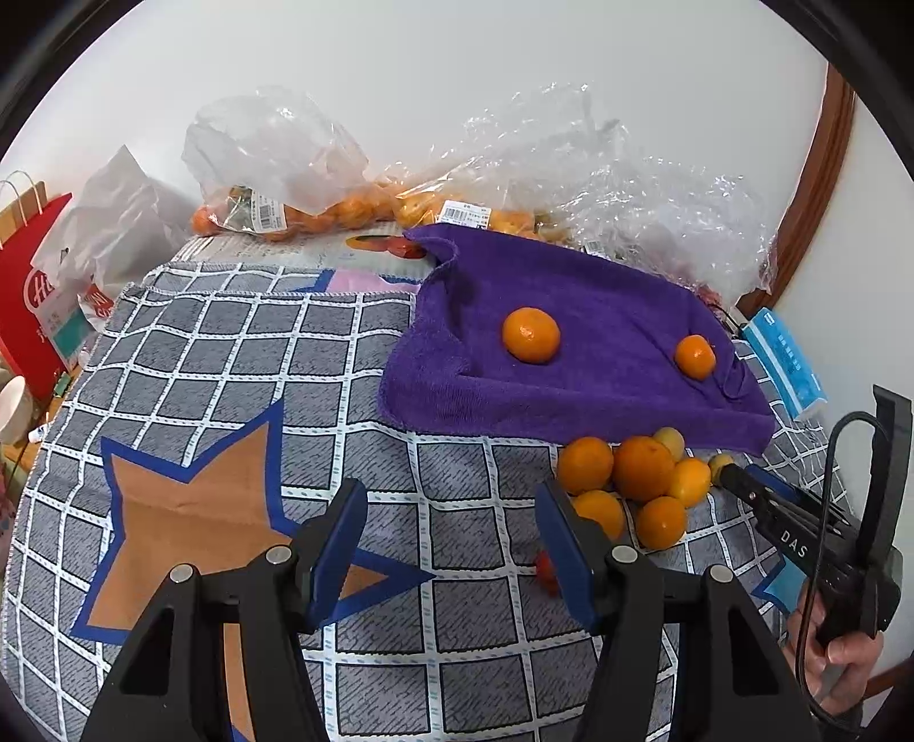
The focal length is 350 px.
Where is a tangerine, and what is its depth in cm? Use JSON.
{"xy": [531, 336], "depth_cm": 23.0}
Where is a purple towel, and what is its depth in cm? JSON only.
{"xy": [614, 382], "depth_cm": 25.6}
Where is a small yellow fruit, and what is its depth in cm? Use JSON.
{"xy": [668, 436], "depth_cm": 20.3}
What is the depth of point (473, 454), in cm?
19.1
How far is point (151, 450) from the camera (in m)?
0.14
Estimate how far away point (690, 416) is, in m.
0.21
